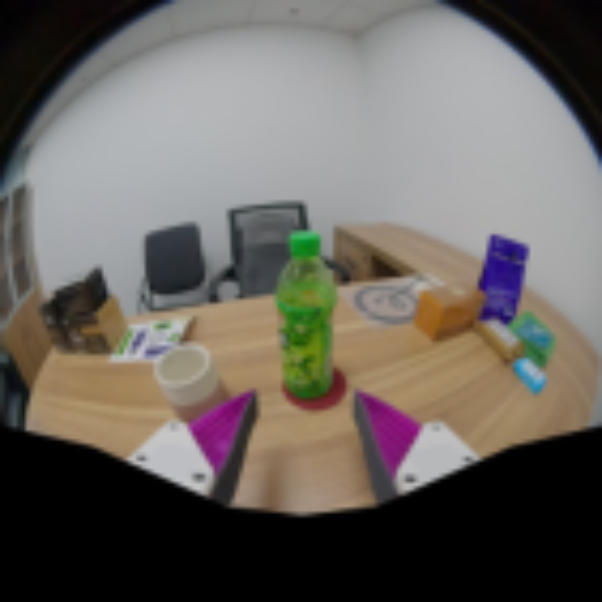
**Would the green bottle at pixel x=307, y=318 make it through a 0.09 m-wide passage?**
yes

